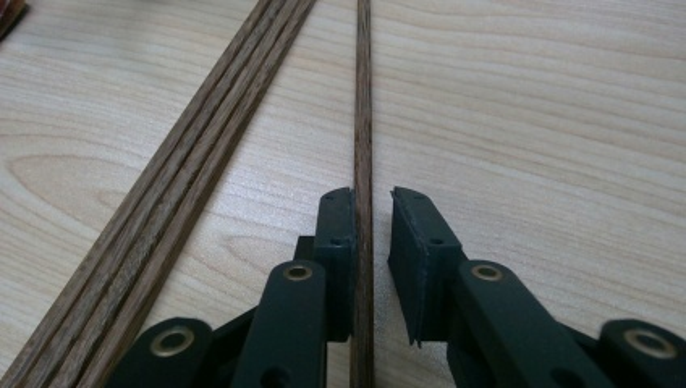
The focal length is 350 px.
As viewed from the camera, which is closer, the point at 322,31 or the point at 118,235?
the point at 118,235

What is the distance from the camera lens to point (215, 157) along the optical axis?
12.2 centimetres

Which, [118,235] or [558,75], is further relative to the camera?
[558,75]

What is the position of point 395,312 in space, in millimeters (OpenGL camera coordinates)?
(15, -32, -95)

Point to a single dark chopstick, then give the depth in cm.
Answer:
[363,104], 13.2 cm

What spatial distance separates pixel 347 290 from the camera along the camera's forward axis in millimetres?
73

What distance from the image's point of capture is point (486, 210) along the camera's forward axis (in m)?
0.117

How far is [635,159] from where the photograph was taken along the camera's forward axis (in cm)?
12.2

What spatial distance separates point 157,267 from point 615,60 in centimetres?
18.4

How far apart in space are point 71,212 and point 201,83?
0.216 feet

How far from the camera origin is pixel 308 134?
129mm

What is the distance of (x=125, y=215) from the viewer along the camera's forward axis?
11.7 centimetres

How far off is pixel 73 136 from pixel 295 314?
0.128 m

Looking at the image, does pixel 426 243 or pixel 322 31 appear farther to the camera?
pixel 322 31

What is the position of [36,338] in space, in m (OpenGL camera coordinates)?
(-0.091, -0.043, -0.104)

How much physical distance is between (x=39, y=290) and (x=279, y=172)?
8.5 centimetres

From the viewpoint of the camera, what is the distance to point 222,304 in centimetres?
10.9

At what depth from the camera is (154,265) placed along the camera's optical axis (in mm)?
110
